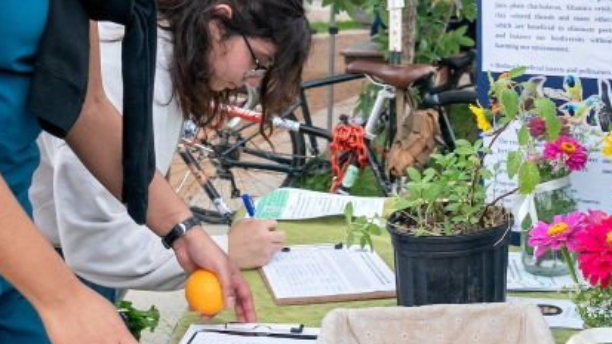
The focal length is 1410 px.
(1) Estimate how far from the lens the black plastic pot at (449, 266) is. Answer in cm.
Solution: 193.2 centimeters
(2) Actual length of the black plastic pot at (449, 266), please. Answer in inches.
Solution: 6.1 inches
